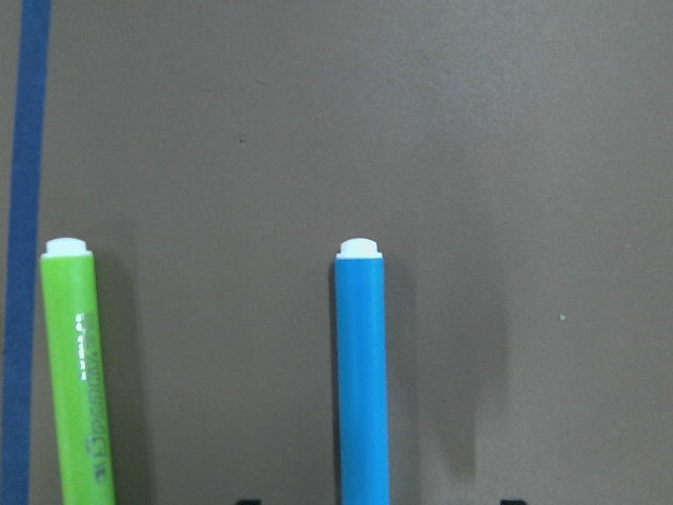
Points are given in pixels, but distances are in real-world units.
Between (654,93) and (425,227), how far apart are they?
0.304 ft

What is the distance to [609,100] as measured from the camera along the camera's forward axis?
0.168 m

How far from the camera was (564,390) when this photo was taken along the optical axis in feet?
0.546

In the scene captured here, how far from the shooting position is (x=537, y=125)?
0.551ft

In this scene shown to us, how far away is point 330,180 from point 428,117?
0.040m

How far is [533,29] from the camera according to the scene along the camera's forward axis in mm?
168

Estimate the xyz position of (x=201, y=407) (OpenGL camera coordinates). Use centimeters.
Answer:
(-4.7, -5.4, -16.7)

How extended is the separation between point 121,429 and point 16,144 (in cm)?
10.5

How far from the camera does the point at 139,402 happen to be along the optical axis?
0.167 meters

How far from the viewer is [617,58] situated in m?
0.168

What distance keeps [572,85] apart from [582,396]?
0.352ft

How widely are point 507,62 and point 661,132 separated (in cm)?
5.9

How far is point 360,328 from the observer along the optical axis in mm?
154

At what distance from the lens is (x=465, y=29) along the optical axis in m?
0.168

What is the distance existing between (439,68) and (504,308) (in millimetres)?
86

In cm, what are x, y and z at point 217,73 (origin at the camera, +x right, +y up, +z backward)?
(-4.2, 6.2, -16.8)

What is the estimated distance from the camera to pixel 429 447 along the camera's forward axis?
0.546 feet

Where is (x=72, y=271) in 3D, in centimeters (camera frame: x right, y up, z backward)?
(-8.4, -0.7, -15.4)
